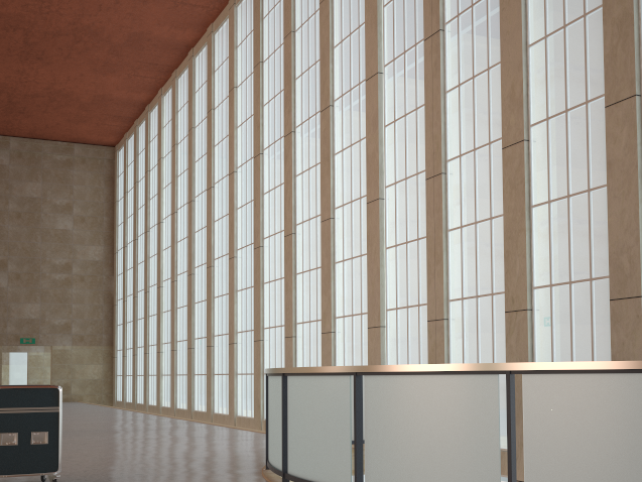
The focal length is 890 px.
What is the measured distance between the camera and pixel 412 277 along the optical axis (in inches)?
897

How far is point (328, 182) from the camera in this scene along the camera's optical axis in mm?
27879

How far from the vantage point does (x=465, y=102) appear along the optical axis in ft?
68.8

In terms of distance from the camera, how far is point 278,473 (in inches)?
529

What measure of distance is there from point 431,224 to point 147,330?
32457 mm

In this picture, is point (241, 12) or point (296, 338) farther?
point (241, 12)

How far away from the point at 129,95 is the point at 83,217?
1299 centimetres

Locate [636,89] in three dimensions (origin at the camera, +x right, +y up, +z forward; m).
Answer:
(5.47, 2.62, 15.46)

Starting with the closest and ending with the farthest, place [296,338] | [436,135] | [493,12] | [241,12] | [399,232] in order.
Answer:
[493,12] → [436,135] → [399,232] → [296,338] → [241,12]

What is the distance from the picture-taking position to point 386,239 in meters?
24.2

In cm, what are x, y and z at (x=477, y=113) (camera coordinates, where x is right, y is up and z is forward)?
(356, 288, 2043)

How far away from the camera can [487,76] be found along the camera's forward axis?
20146 millimetres

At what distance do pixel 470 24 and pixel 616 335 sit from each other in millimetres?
8822

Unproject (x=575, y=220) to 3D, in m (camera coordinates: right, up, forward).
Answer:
(4.88, 0.40, 16.92)

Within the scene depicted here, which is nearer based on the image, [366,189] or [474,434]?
[474,434]

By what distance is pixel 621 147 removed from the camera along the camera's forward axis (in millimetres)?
15687

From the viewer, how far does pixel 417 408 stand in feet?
33.3

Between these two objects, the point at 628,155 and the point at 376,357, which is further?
the point at 376,357

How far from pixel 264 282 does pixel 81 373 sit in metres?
30.8

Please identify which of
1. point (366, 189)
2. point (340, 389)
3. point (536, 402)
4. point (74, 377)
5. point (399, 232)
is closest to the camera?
point (536, 402)

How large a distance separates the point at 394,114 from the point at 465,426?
612 inches

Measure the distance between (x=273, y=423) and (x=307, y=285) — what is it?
15313mm

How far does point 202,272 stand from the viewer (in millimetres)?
41367
